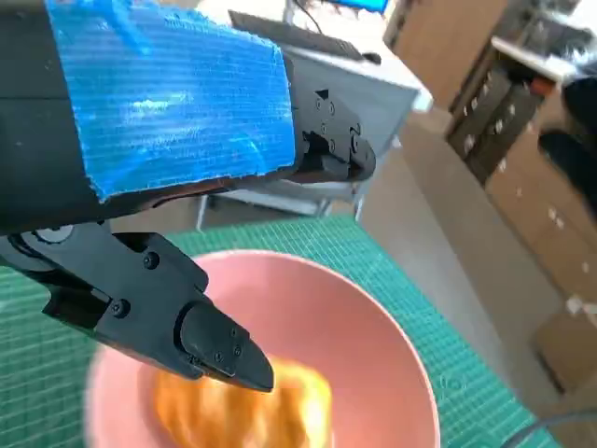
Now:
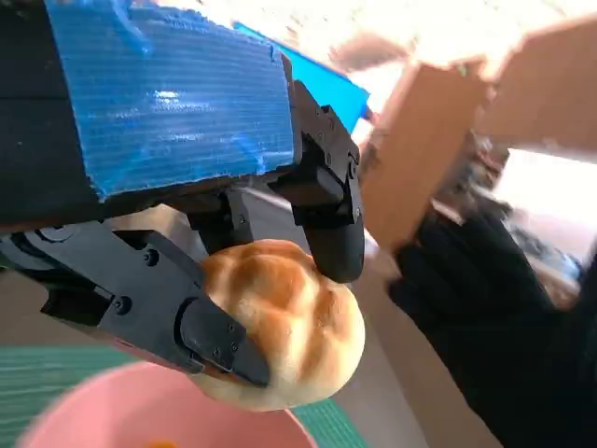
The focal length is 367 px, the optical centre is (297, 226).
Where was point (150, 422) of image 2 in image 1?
[223, 313]
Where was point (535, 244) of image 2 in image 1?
out of view
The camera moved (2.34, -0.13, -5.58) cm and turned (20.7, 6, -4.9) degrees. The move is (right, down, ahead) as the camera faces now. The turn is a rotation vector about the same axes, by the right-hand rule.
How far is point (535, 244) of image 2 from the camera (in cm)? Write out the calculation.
In image 1: out of view, so can't triangulate
Estimated depth ≈ 267.9 cm
